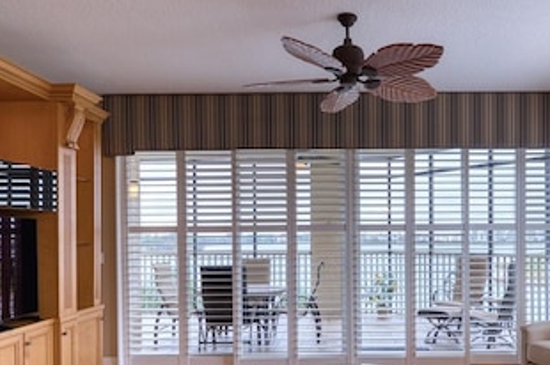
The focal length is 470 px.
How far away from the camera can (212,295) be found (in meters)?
4.81

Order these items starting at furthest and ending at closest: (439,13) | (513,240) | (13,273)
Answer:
(513,240) > (13,273) > (439,13)

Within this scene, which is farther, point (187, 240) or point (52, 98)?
point (187, 240)

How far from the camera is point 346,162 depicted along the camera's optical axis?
4777mm

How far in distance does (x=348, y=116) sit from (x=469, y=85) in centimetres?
118

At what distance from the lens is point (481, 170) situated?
4.58 m

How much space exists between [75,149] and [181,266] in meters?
1.50

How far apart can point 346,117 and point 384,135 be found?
0.41 m

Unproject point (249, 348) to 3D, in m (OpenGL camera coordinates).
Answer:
(-0.24, -1.70, -4.73)

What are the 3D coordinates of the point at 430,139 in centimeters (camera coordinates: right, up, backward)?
(156, 42, -460)

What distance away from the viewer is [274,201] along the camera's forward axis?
15.9 feet

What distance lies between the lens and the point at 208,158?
16.5ft

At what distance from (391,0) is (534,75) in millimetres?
1978

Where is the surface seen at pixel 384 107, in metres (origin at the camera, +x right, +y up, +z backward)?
(1.11, 0.73, -4.70)

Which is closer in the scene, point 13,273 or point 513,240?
point 13,273

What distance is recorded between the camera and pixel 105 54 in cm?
403

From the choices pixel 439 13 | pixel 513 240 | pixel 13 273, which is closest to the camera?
pixel 439 13

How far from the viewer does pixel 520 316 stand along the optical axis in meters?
4.34

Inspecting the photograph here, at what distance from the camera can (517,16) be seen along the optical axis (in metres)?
3.00

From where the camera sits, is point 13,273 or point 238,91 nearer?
point 13,273

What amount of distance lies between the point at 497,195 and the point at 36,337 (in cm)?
420

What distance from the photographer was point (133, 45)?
383 centimetres

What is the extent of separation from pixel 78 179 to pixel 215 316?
5.76 ft
